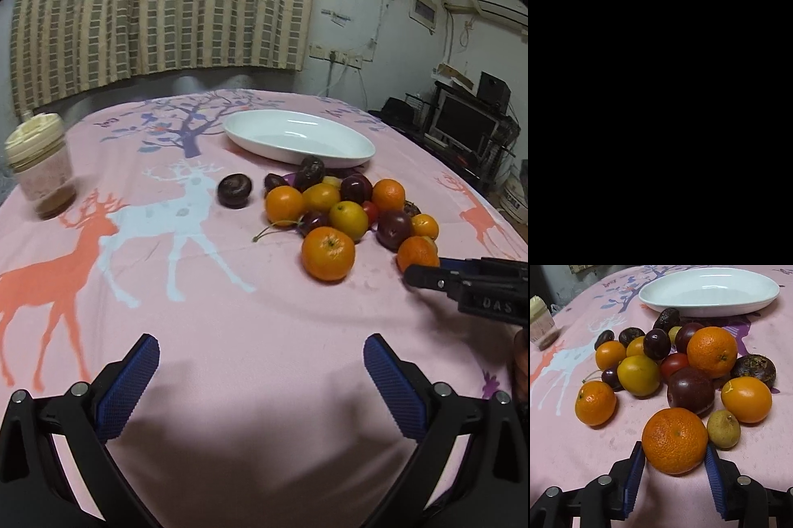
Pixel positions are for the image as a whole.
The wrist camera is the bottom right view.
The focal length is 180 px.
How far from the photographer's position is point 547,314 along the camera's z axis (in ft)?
1.066

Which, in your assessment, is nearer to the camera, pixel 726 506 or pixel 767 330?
pixel 726 506

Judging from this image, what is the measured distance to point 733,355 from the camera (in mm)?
137

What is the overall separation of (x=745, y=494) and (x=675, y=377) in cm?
9.4

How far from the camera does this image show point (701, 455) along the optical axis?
0.343 ft

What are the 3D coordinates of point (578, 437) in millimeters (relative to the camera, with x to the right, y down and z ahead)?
(-83, 39, 163)

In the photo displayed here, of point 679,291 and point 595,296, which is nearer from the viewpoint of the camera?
point 679,291

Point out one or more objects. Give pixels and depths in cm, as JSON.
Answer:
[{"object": "empty white oval dish", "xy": [709, 291], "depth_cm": 30.1}, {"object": "small green-yellow fruit", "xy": [723, 428], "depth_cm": 11.0}]

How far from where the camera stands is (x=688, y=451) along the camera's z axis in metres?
0.101

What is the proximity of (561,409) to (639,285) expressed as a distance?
1.385ft

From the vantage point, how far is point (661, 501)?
0.106 m

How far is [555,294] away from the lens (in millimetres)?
1292

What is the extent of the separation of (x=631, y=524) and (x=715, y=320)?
253mm

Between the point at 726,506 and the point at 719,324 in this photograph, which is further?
the point at 719,324

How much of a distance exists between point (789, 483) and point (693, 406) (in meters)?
0.089

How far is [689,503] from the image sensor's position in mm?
101

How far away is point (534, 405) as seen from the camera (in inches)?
8.73

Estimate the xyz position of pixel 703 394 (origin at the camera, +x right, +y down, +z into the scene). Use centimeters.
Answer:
(3.0, -0.2, 12.7)
